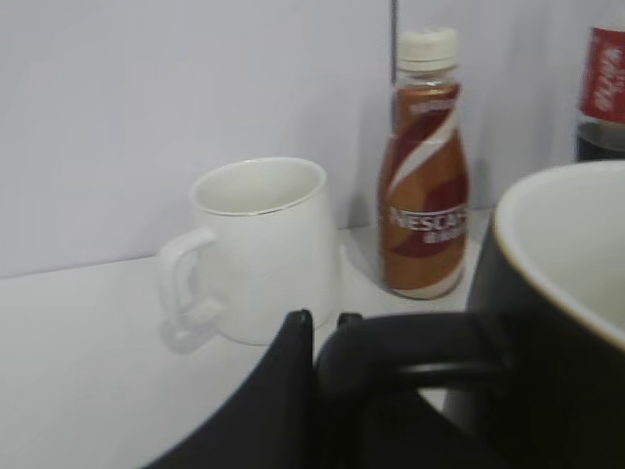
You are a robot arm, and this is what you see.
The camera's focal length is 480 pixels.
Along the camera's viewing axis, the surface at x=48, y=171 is 34.4 centimeters out.
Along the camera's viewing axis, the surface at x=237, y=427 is 7.0 centimeters out.
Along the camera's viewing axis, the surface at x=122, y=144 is 34.4 centimeters out.
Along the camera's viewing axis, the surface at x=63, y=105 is 32.5 centimeters out.
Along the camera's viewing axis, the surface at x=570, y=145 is 39.5 centimeters out.
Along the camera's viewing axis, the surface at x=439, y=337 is 7.6 centimeters out.
